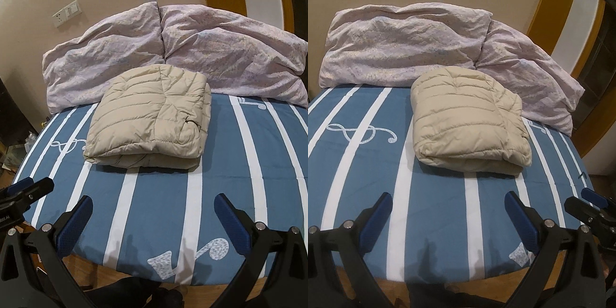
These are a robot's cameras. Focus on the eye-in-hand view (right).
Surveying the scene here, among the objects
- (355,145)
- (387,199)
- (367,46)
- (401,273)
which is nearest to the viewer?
(387,199)

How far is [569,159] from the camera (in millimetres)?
501

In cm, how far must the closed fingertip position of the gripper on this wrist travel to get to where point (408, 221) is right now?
13.5

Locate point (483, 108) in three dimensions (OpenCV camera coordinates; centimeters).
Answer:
(4.8, -9.8, 30.1)

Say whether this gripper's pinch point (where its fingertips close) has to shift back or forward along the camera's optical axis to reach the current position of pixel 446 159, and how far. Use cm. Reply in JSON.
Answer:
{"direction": "forward", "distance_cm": 12.7}

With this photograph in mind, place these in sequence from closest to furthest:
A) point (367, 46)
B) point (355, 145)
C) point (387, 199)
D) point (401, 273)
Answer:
point (387, 199) < point (401, 273) < point (355, 145) < point (367, 46)

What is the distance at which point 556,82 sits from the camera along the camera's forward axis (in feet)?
1.52

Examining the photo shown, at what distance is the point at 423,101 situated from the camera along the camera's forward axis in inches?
11.50

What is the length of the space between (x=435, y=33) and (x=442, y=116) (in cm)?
33.8

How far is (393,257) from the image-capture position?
6.45 inches

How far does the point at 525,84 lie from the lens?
0.47m

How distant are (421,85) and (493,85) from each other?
21.2 centimetres

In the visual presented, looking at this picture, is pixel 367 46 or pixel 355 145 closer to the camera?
pixel 355 145

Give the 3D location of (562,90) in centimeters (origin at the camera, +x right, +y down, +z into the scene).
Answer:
(44.5, -27.0, 47.9)

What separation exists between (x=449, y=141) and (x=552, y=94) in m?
0.51

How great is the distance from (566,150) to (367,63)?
34.19 inches

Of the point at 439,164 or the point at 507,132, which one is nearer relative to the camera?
the point at 439,164

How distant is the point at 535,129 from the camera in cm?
53.1

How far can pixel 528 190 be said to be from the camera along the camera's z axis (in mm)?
327

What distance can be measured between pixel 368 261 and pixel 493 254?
0.21 meters

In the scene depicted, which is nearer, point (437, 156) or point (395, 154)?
point (437, 156)

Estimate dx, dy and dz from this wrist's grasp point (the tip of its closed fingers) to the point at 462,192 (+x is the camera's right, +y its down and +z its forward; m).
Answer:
(0.014, 0.038, 0.147)

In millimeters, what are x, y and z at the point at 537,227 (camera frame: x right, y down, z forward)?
(47, 43, 71)

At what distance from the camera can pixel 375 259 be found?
5.94 inches

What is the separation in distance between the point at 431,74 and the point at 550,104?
1.567 feet

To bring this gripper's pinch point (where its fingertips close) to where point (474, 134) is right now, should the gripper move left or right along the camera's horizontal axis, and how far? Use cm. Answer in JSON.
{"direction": "right", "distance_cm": 3.4}

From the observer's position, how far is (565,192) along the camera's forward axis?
37.1 centimetres
